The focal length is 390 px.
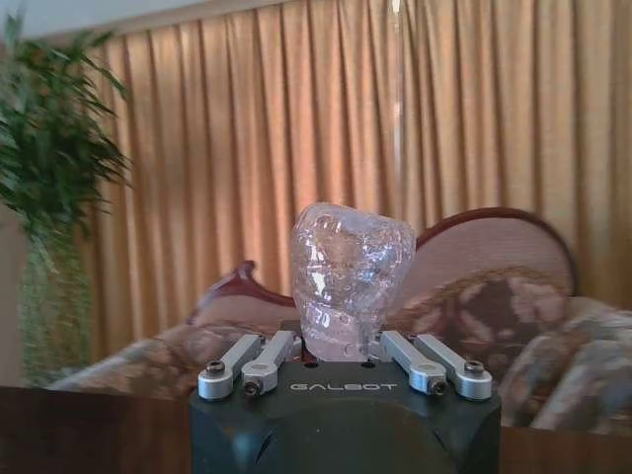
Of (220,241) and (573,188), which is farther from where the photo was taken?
(220,241)

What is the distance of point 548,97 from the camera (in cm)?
197.8

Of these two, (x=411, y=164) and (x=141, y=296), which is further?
(x=141, y=296)

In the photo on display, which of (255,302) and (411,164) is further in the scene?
(411,164)

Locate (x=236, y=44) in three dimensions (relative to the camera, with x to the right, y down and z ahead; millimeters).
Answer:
(-459, -1187, 2340)

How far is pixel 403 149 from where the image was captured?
83.84 inches

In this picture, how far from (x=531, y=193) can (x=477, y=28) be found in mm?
927

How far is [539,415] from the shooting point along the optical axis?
3.025 ft

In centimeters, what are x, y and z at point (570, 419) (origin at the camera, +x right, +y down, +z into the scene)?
(54.6, 38.0, 81.0)

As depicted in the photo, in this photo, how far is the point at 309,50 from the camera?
2.23 meters

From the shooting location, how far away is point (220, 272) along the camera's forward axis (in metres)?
2.46

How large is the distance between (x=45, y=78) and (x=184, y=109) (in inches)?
29.22

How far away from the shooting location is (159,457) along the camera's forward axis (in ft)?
1.46

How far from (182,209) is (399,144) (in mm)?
1415

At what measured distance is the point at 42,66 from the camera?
1.94 metres

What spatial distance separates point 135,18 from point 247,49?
26.58 inches

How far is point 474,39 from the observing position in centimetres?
205.2

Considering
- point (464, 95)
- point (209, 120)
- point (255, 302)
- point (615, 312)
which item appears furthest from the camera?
point (209, 120)

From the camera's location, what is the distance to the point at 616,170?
1.93 metres

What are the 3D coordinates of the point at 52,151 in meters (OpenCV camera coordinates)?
(-1.191, -0.405, 1.759)

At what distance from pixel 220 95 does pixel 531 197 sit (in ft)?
6.19

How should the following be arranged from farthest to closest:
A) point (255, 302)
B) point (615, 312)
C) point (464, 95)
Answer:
point (464, 95) → point (255, 302) → point (615, 312)

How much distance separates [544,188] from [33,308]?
8.840ft
